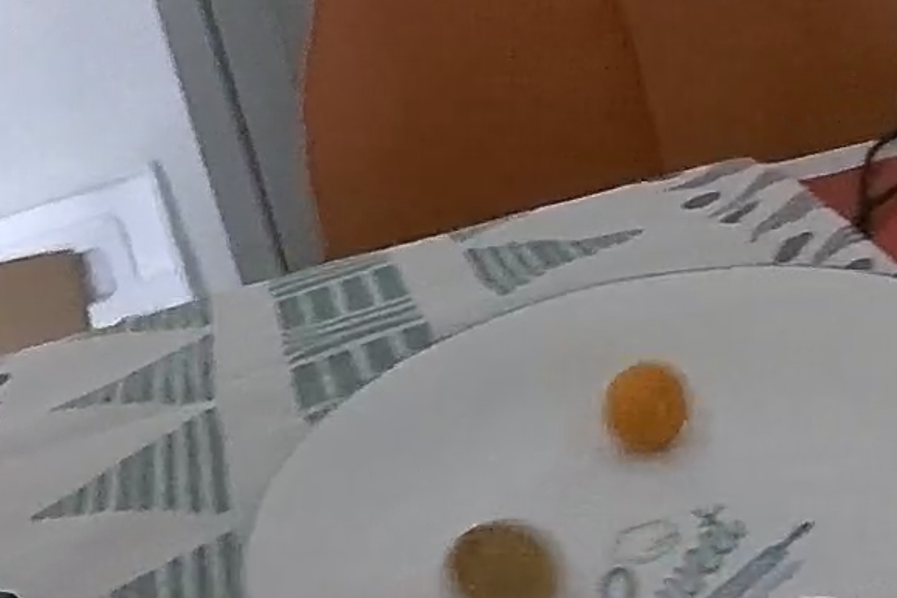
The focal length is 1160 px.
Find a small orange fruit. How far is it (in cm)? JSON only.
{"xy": [645, 406], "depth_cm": 32.1}
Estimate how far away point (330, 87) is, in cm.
72.7
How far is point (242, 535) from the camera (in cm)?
35.5
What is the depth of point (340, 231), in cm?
71.2
